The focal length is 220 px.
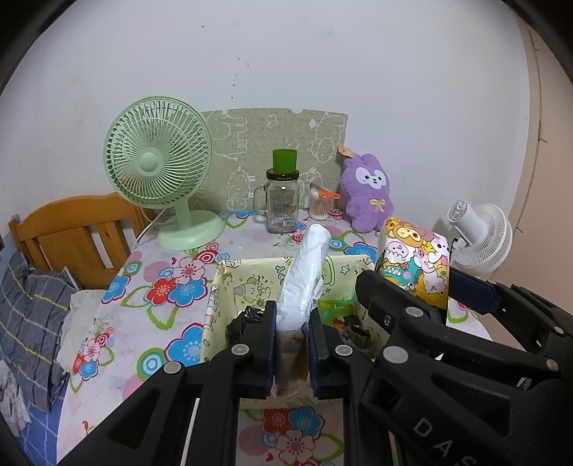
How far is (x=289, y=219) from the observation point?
488 millimetres

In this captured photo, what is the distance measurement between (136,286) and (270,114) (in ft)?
1.620

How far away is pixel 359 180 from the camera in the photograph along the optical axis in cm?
51.1

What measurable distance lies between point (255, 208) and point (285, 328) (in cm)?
53.7

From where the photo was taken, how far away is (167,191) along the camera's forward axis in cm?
34.3

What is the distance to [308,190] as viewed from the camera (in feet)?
2.001

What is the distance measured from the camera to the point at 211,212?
55.1cm

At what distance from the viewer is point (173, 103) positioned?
0.258 m

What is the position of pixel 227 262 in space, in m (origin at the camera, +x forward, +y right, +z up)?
(0.258, -0.073, -0.015)

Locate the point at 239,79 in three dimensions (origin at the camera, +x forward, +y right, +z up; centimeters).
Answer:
(41.1, -12.2, 41.7)

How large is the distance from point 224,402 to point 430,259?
0.131m

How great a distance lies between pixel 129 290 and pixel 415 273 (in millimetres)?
439

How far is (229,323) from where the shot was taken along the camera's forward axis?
9.42 inches

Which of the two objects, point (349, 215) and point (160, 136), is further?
point (349, 215)

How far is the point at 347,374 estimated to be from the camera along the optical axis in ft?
0.224

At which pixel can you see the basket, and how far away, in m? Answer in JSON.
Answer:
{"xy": [214, 315], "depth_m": 0.201}

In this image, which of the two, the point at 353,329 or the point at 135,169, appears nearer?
the point at 353,329

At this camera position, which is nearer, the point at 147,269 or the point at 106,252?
the point at 147,269

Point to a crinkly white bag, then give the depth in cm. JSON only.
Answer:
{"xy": [304, 272], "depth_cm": 11.4}
